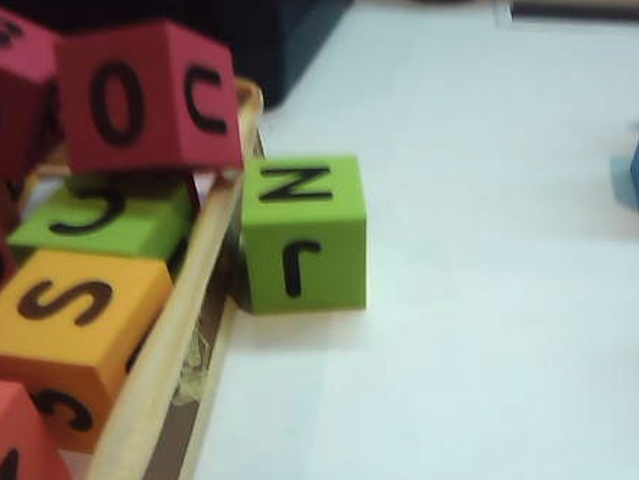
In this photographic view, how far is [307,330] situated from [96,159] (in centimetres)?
10.8

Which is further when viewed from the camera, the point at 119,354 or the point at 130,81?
the point at 130,81

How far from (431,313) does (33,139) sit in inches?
7.35

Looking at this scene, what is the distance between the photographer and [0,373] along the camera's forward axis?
21.5 cm

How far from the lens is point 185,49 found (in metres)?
0.26

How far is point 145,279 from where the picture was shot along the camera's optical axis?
23.3cm

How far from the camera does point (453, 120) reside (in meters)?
0.43

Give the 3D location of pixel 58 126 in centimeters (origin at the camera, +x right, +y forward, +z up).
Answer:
(-11.8, 31.4, 5.1)

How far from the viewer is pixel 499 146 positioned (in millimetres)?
403

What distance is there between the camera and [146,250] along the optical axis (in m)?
0.25

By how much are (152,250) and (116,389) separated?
6.2cm

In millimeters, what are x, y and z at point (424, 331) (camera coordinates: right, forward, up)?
(45, 280, -40)

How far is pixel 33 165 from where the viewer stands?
30.7 centimetres

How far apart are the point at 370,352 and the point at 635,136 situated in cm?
25.1

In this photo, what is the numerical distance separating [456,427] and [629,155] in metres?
0.24

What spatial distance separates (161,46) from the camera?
0.25 metres

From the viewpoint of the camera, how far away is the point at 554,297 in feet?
0.96

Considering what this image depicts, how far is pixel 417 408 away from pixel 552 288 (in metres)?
0.10

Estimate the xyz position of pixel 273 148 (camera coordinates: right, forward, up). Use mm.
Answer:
(-28, 411, 56)

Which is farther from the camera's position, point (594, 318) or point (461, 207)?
point (461, 207)

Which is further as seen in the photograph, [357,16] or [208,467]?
[357,16]

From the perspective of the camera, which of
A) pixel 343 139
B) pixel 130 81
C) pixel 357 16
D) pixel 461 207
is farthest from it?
pixel 357 16

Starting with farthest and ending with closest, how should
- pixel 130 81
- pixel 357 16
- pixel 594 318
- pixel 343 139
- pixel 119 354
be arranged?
pixel 357 16, pixel 343 139, pixel 594 318, pixel 130 81, pixel 119 354
